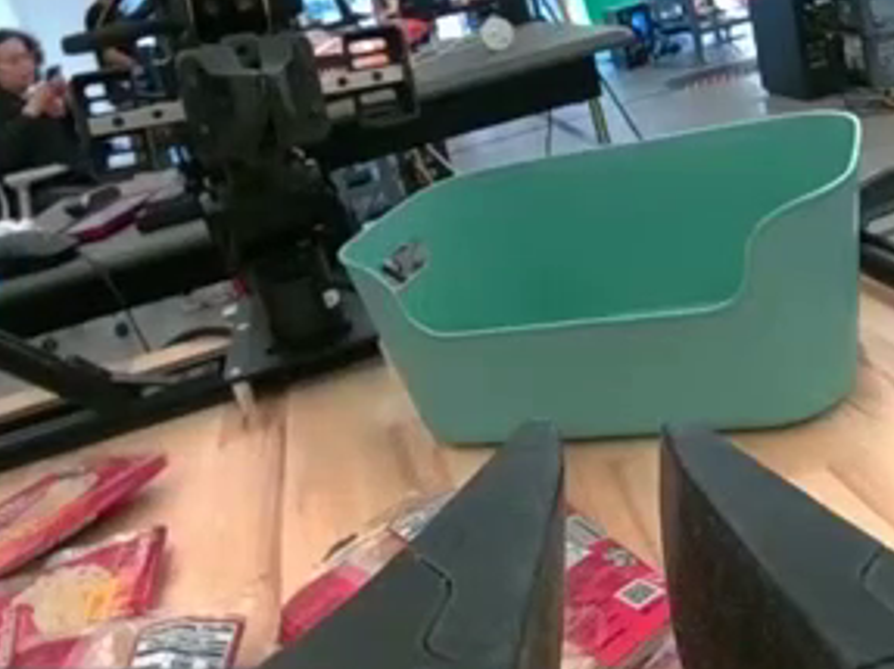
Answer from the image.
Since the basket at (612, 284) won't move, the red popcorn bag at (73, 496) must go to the right in the image to meet it.
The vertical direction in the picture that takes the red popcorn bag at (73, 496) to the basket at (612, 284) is up.
